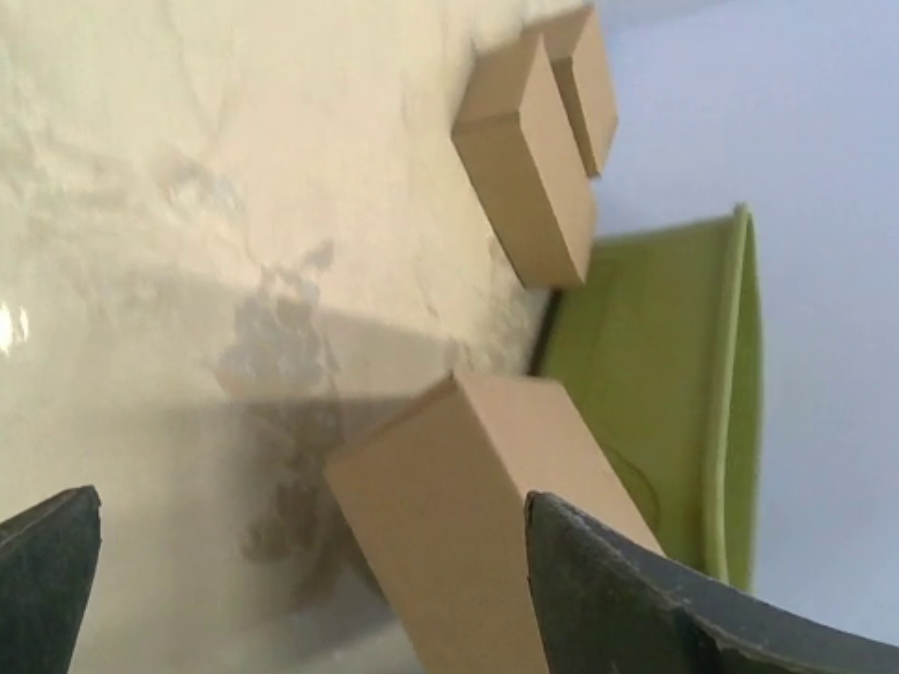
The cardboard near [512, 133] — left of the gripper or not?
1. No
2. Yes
1. No
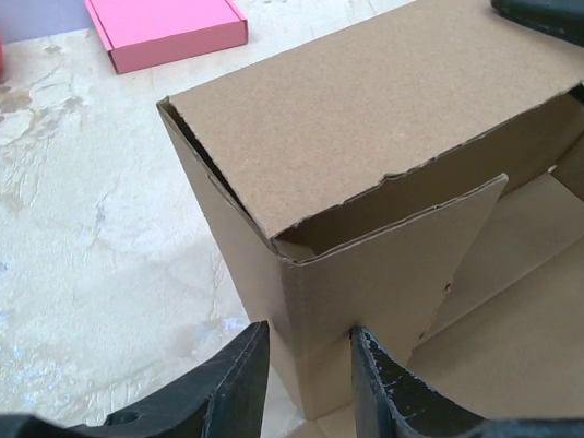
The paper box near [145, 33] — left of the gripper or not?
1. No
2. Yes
2. Yes
